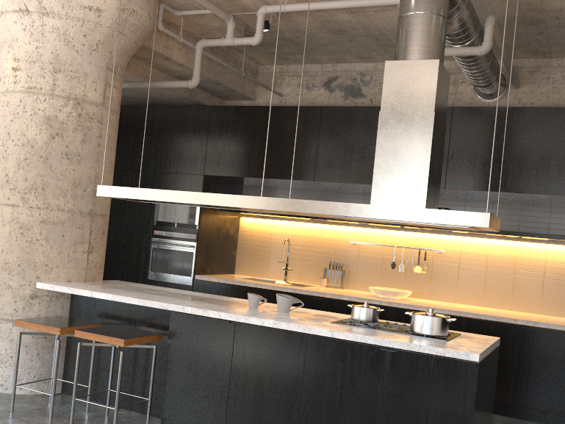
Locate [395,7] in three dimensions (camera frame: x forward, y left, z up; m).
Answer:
(6.27, -1.08, 1.94)

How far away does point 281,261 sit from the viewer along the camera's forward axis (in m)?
8.52

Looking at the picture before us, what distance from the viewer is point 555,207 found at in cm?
716

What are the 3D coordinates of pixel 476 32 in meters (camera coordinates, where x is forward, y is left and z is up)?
(5.62, -1.66, 1.53)

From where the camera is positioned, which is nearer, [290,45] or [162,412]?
[162,412]

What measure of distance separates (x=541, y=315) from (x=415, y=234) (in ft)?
5.49

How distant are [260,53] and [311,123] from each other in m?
1.49

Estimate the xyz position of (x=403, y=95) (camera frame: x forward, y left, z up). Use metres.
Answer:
(4.41, -0.81, 0.78)

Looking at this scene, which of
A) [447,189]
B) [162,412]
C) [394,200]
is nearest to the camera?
[394,200]

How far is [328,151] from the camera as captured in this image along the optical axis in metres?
7.26

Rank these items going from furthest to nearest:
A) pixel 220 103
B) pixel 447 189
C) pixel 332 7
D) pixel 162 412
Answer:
pixel 220 103
pixel 447 189
pixel 332 7
pixel 162 412

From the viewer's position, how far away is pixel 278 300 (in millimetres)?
4869

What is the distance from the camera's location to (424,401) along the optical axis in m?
3.90

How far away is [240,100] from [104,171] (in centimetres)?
350

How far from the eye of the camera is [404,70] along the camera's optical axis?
4.41 metres

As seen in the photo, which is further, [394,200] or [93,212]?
[93,212]

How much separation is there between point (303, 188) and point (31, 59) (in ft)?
12.9

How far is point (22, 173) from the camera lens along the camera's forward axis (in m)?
5.42

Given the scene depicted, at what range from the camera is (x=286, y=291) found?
737 cm

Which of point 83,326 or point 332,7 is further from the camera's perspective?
point 332,7

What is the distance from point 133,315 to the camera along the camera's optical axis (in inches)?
207

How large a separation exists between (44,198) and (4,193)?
0.34 metres

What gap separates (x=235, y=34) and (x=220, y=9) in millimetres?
943
